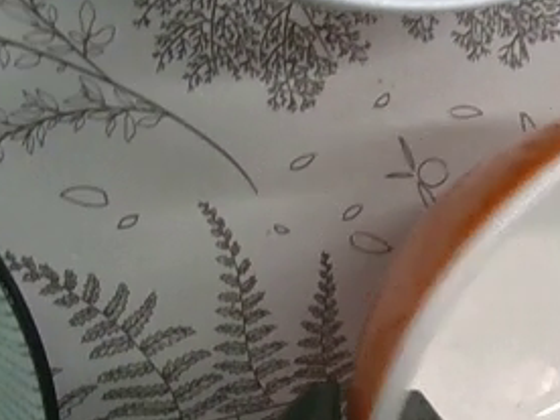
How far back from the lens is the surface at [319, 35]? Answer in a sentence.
The depth of the surface at [319, 35] is 6.5in.
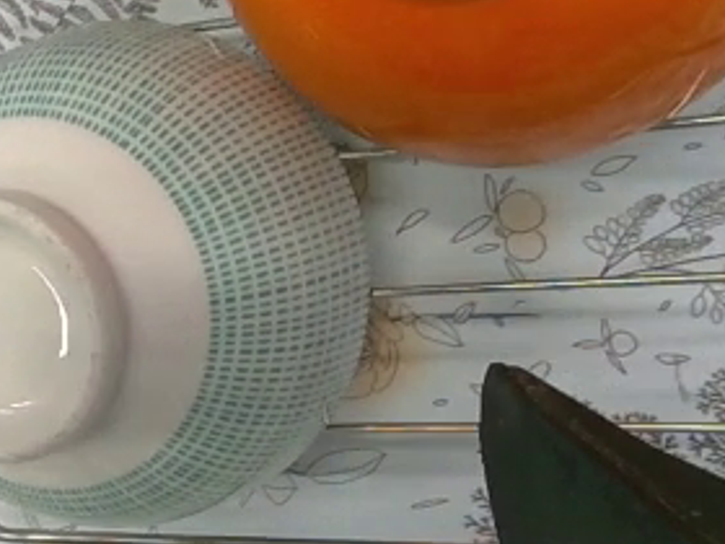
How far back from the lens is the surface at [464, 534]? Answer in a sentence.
The depth of the surface at [464, 534] is 9.9in.
